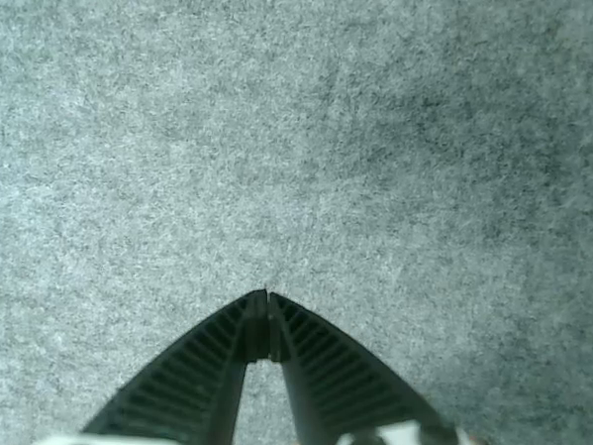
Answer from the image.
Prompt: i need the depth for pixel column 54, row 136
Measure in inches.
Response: Around 7.9 inches.

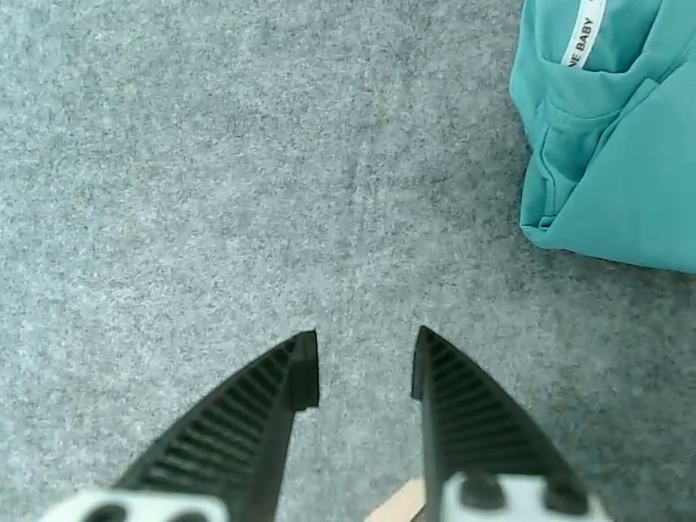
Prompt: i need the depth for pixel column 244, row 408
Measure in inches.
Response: Around 4.0 inches.

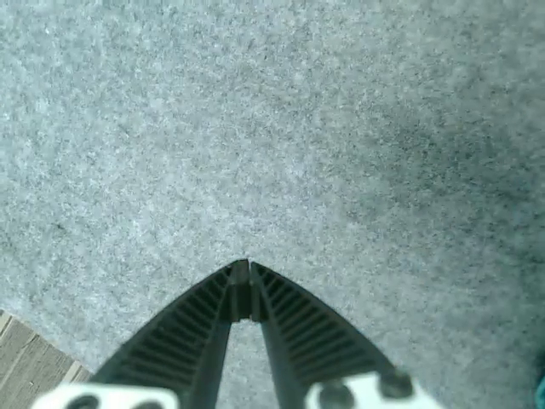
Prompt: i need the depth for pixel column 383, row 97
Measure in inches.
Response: Around 9.0 inches.

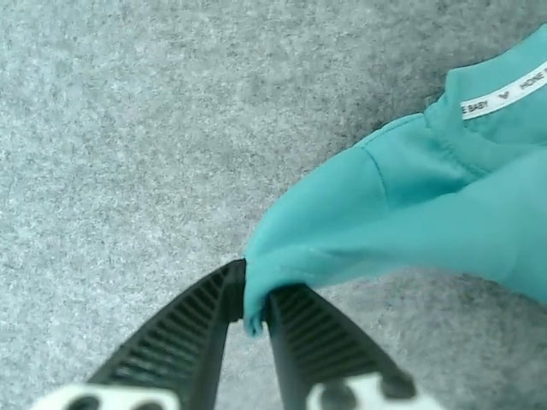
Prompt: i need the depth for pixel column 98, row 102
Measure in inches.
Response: Around 10.0 inches.

